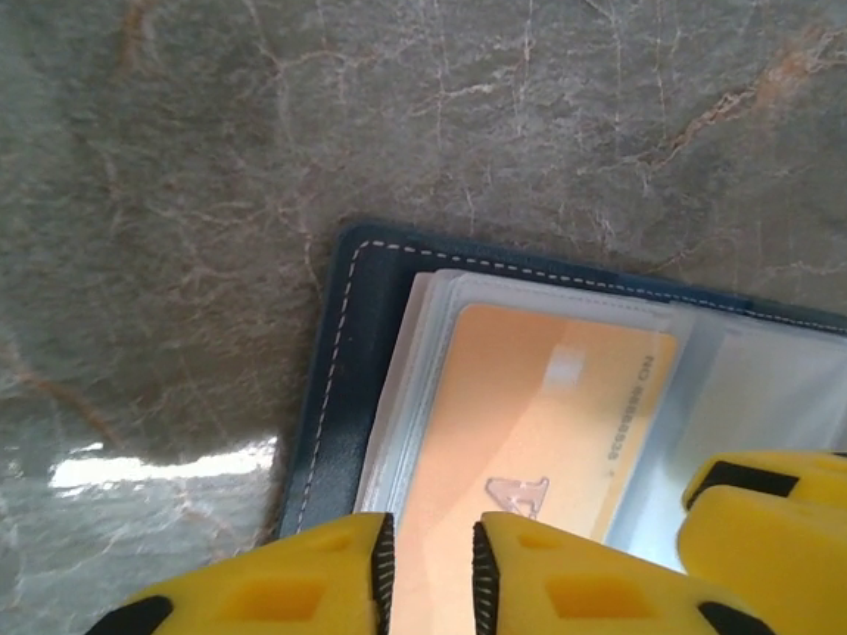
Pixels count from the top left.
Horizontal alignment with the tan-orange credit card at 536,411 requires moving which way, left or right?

right

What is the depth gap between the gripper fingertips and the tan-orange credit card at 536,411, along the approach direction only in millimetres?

27 mm

